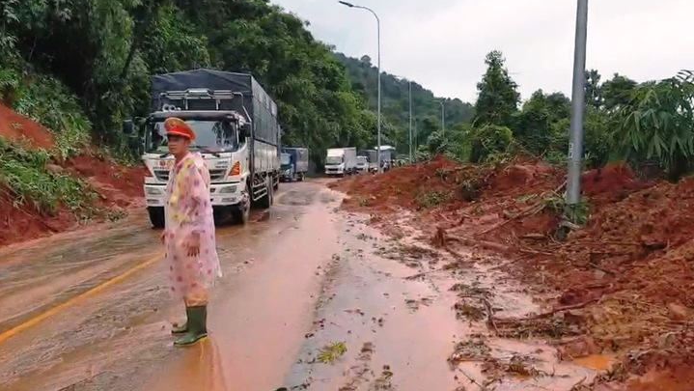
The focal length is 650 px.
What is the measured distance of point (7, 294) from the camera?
25.1ft

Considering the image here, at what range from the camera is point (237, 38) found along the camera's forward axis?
1621 inches

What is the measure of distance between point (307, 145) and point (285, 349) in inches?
1800

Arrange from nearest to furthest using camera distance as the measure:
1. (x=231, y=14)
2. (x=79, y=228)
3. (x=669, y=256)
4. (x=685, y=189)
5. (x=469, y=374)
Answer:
(x=469, y=374)
(x=669, y=256)
(x=685, y=189)
(x=79, y=228)
(x=231, y=14)

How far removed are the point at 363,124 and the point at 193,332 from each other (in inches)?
2577

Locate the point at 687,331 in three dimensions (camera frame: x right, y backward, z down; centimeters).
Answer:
(257, -491, 103)

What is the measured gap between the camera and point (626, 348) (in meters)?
5.17

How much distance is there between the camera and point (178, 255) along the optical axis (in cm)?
552

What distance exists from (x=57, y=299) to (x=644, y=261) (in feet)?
22.3

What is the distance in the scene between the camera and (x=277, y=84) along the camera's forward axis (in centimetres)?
4418

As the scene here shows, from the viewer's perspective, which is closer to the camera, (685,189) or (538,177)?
(685,189)

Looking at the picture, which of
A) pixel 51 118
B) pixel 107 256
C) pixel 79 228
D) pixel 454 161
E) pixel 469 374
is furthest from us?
pixel 454 161

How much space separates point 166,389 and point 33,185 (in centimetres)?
1133

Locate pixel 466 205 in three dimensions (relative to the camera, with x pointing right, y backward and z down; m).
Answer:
(3.23, -17.54, 0.26)

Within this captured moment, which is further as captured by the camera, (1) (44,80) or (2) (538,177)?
(1) (44,80)

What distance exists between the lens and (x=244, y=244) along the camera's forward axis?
11.8 m

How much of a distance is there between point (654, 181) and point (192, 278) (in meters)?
8.58

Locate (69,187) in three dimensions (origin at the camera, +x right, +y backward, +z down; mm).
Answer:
(-7220, -16816, -201)

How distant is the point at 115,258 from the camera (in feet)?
33.6

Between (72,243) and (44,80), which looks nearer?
(72,243)

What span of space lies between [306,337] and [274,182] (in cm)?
2015

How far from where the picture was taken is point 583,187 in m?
12.3

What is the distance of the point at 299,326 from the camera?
6.26 meters
